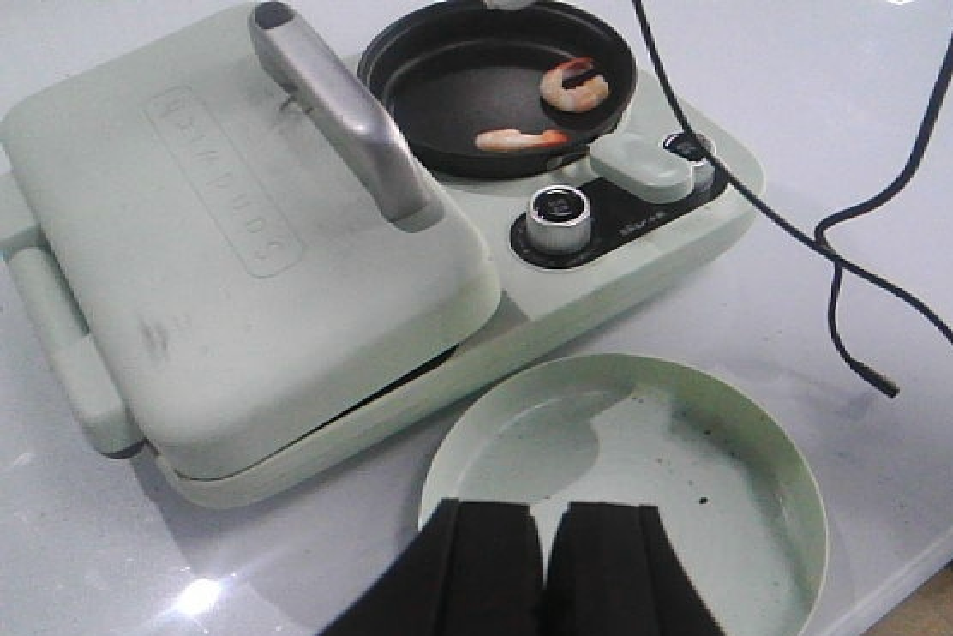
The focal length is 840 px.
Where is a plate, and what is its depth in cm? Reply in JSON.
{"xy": [635, 429], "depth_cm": 43.0}
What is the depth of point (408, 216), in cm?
37.3
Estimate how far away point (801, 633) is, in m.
0.35
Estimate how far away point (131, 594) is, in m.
0.38
